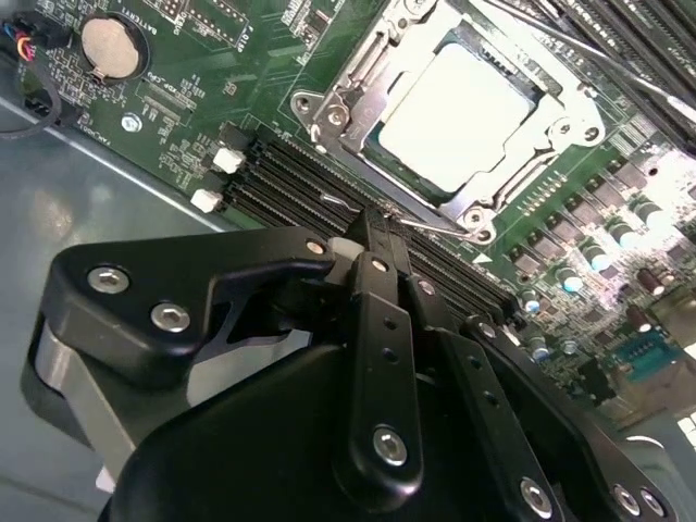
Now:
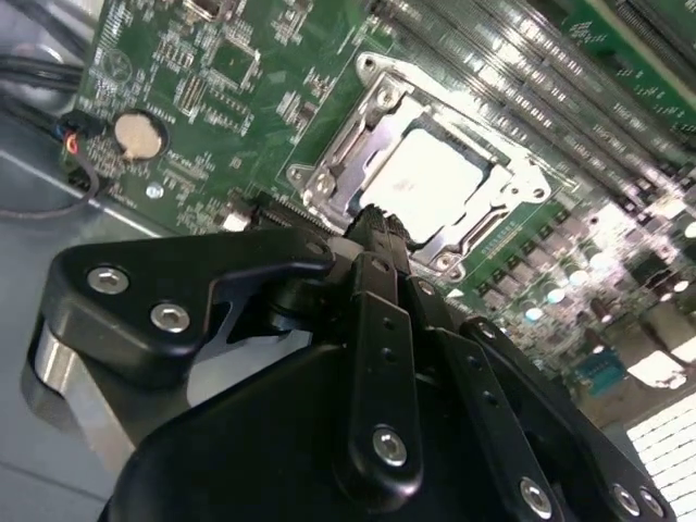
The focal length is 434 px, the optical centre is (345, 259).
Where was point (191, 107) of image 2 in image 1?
[177, 12]
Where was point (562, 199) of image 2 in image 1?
[619, 143]
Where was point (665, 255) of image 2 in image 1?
out of view
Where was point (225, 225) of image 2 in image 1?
[215, 163]
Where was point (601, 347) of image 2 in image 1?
[648, 325]
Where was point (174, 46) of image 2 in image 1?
out of view
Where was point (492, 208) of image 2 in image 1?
[536, 151]
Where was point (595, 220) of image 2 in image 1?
[655, 170]
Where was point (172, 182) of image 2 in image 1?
[153, 112]
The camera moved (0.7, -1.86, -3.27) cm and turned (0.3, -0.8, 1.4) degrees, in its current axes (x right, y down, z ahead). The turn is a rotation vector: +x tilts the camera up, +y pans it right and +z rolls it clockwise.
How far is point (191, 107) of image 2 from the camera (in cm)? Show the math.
Match in image 1: (177, 12)
Lens distortion: small
Corrected for the turn = (177, 12) rotated by (-0.3, 0.8, -1.4) degrees = (179, 20)
Disparity in y = 20 - 107 = -87 px
Pixels from centre = 20 - 259 = -239 px
Depth = (focal length * move down - pixels from centre * move ahead) / disparity = (434 * (-1.86) - (-239) * (-3.27)) / (-87) = (-807.24 - 781.53) / (-87) = -1588.77 / (-87) = 18.3 cm
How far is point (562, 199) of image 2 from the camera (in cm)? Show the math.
Match in image 1: (619, 143)
Lens distortion: small
Corrected for the turn = (619, 143) rotated by (-0.3, 0.8, -1.4) degrees = (624, 138)
Disparity in x = 624 - 562 = 62 px
Pixels from centre = 624 - 345 = 279 px
Depth = (focal length * move right - pixels from centre * move ahead) / disparity = (434 * 0.7 - 279 * (-3.27)) / 62 = (303.8 - (-912.33)) / 62 = 1216.13 / 62 = 19.6 cm
